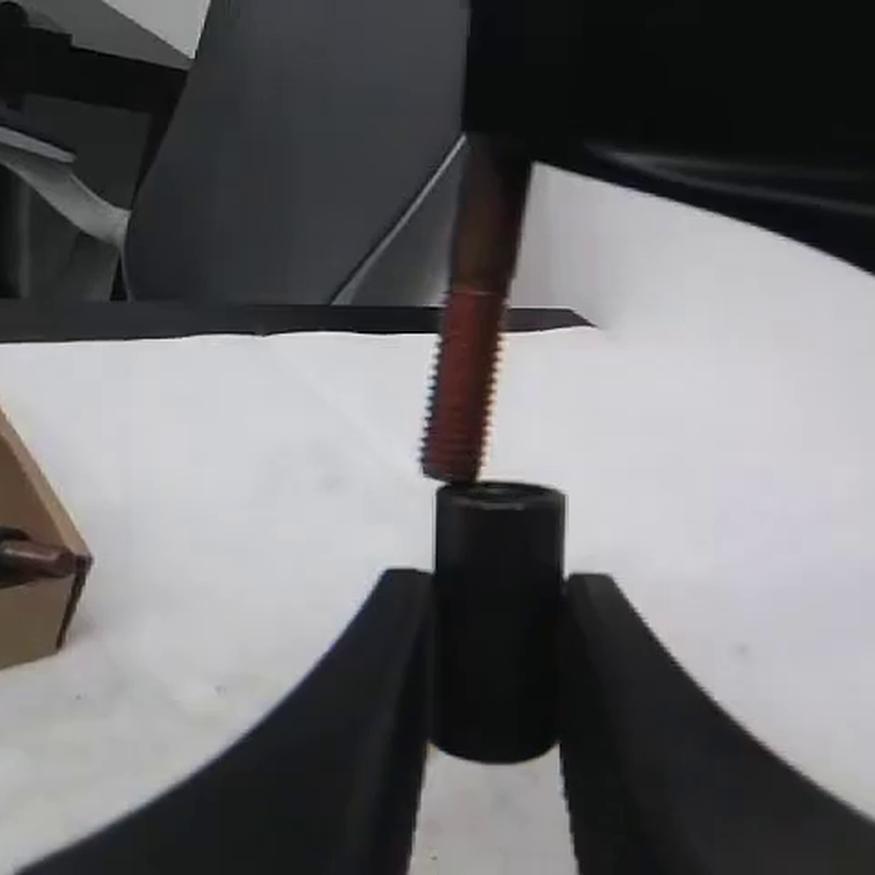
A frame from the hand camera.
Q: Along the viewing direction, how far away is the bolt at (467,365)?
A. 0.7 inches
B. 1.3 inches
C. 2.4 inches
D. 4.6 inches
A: D
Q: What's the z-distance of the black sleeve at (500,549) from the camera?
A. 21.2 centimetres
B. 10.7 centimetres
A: B
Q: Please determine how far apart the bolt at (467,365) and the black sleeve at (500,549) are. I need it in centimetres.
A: 2.4 centimetres
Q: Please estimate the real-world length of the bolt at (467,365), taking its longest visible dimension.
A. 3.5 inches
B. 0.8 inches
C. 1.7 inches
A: C
